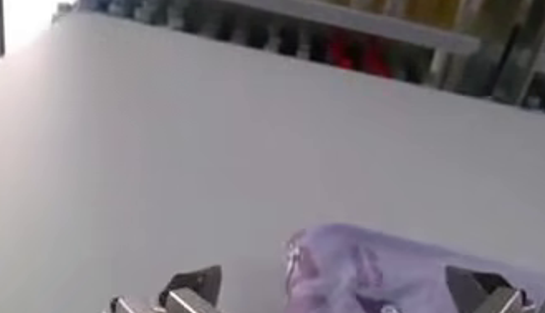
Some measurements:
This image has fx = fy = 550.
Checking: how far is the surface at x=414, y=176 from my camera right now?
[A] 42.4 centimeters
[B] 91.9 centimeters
A

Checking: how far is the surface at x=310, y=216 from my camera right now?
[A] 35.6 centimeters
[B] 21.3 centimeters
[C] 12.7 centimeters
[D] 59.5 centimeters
A

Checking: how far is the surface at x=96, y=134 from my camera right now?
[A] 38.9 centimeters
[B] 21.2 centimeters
A

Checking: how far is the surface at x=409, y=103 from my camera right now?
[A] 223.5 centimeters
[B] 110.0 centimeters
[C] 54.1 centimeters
C

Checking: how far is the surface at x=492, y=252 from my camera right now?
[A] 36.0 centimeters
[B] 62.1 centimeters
A

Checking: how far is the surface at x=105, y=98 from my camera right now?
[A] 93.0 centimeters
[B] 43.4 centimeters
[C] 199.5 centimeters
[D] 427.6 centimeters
B

